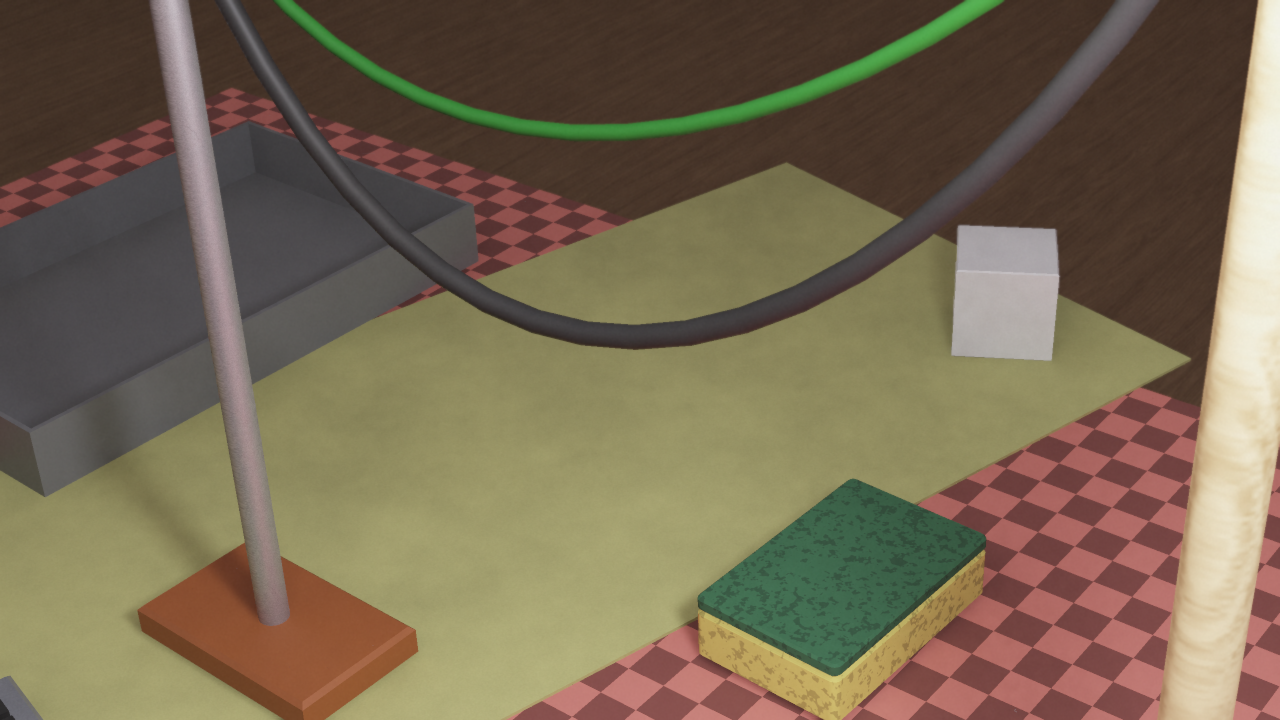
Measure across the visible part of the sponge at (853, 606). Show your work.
True span ≈ 7.2 cm
Endpoints: (784, 530), (903, 662)
Span in pixels = sqrt((903 - 784)^2 + (662 - 530)^2) = 178 px
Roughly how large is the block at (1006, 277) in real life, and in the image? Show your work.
True span ≈ 6.6 cm
Endpoints: (1002, 358), (1009, 227)
Span in pixels = sqrt((1009 - 1002)^2 + (358 - 227)^2) = 131 px
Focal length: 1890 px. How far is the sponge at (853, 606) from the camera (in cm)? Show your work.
Depth = focal length * true span / span in pixels = 1890 * 7.2 / 178 = 76.4 cm
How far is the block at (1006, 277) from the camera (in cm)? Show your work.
Depth = focal length * true span / span in pixels = 1890 * 6.6 / 131 = 95.2 cm
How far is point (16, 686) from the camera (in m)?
0.72
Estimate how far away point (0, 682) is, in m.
0.72
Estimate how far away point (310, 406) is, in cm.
91.0
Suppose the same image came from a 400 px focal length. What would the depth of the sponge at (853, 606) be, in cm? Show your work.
Depth = focal length * true span / span in pixels = 400 * 7.2 / 178 = 16.2 cm
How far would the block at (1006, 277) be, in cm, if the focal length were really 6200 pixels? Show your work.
Depth = focal length * true span / span in pixels = 6200 * 6.6 / 131 = 312.4 cm
